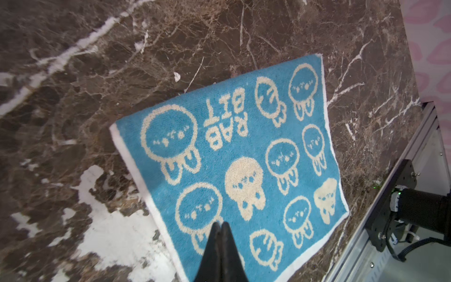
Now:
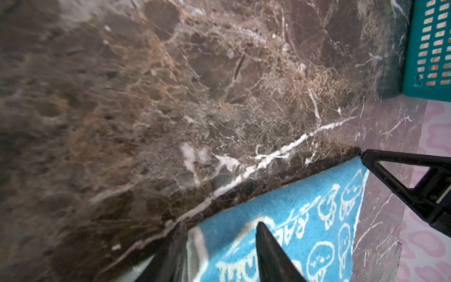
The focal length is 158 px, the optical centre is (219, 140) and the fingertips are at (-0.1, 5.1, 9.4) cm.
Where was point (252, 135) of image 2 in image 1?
[14, 42]
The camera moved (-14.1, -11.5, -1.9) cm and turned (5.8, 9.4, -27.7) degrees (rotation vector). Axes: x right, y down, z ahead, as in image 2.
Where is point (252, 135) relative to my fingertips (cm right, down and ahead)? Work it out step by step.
Same point in image 1: (14, 42)
Lens distortion: small
Without the rotation = (14, 42) rotated by (-5.8, -9.4, 27.7) degrees = (37, -54)
Disparity in x = 37 - 252 = -215 px
Pixels from centre = 37 - 219 = -182 px
Depth = (focal length × move right - pixels from centre × move ahead) / disparity = (158 × (-14.1) - (-182) × (-1.9)) / (-215) = (-2227.8 - 345.8) / (-215) = -2573.6 / (-215) = 12.0 cm
Right of the camera = (x - centre x) × depth / focal length = (252 - 219) × 12.0 / 158 = 2.5 cm
Down from the camera = (y - centre y) × depth / focal length = (135 - 140) × 12.0 / 158 = -0.4 cm
From the fingertips = (right, down, depth) - fingertips = (2.5, -0.4, 12.0) - (-0.1, 5.1, 9.4) = (2.6, -5.5, 2.6) cm
If I closed now, would that point be between the fingertips? no
